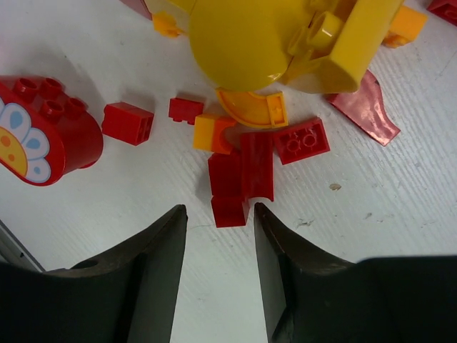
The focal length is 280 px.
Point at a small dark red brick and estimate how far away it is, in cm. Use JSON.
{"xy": [230, 212], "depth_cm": 14.8}
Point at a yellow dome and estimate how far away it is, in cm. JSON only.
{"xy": [243, 39], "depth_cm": 9.9}
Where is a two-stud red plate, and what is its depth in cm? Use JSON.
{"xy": [303, 141], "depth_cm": 13.6}
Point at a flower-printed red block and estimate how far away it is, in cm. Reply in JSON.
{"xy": [43, 136], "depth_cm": 13.4}
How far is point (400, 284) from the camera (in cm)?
3.2
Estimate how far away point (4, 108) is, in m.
0.132
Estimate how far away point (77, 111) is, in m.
0.150
